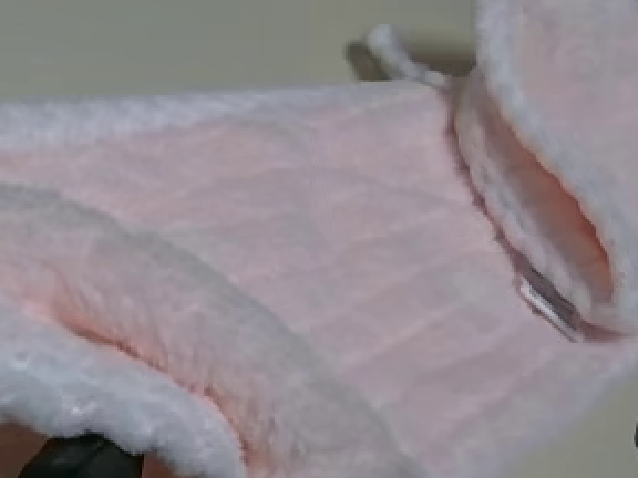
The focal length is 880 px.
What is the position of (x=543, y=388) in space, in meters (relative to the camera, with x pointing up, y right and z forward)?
(-0.038, 0.057, 0.220)

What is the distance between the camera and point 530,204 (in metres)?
0.259

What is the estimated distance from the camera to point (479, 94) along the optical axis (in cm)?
27.1

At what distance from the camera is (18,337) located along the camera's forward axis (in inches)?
4.29

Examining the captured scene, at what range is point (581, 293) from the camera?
24.5cm

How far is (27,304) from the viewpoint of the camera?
4.88 inches

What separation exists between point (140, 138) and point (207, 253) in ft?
0.103

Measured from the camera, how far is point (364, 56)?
322 mm

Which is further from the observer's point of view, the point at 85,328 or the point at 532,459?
the point at 532,459

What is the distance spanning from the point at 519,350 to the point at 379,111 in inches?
3.20

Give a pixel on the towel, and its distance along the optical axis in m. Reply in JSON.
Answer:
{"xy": [156, 297], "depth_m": 0.134}

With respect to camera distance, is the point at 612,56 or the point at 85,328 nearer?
the point at 85,328

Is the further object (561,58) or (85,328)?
(561,58)

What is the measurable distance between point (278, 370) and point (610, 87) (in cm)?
18.1

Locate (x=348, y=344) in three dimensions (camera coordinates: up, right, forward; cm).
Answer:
(-2.4, 0.7, 19.3)

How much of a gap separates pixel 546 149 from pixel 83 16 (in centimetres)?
13.3

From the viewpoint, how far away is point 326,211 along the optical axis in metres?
0.221

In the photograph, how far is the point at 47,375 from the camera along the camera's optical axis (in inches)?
4.17
